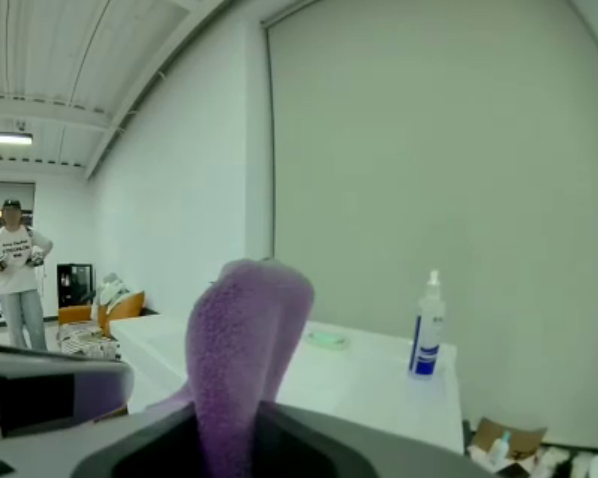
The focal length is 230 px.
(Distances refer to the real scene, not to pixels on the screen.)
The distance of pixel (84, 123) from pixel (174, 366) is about 3.03 metres.
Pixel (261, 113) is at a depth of 1.15 metres.
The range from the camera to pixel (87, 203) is 2.91 metres.
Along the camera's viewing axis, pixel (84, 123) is 1.79 metres out.
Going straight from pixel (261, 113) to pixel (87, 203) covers 3.85 metres.
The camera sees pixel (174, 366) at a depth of 0.37 metres.
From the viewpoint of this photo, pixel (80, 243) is 2.71 metres away.
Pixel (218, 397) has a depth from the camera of 0.07 metres.
